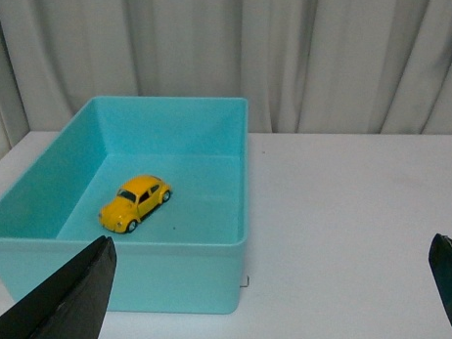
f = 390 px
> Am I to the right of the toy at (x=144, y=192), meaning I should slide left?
yes
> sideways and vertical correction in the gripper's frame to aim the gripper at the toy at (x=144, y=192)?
Move 11.2 cm left and 20.0 cm down.
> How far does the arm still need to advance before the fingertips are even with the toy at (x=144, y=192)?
Looks like 30.4 cm.
